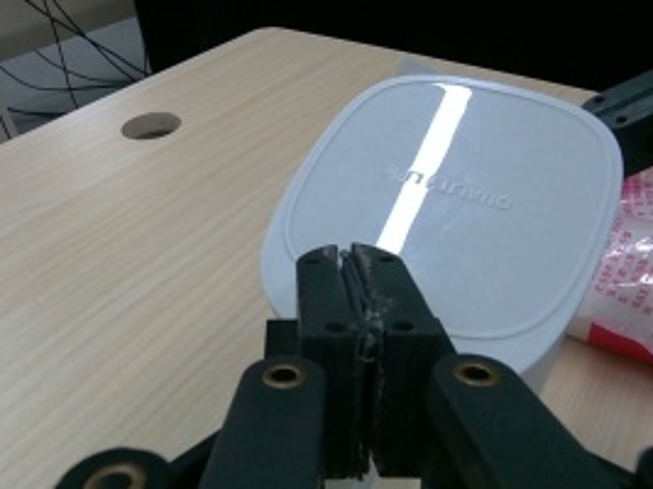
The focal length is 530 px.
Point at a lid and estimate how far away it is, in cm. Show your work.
Pixel: (461, 172)
Endpoints: (295, 178), (599, 249)
Size in pixels = sqrt((599 - 295)^2 + (249 - 178)^2) = 312 px
Physical size ≈ 7.3 cm
Distance = focal length * physical size / size in pixels = 530 * 7.3 / 312 = 12.4 cm
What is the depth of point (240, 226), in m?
0.328
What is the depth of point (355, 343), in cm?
7.8
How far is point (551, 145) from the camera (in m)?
0.125
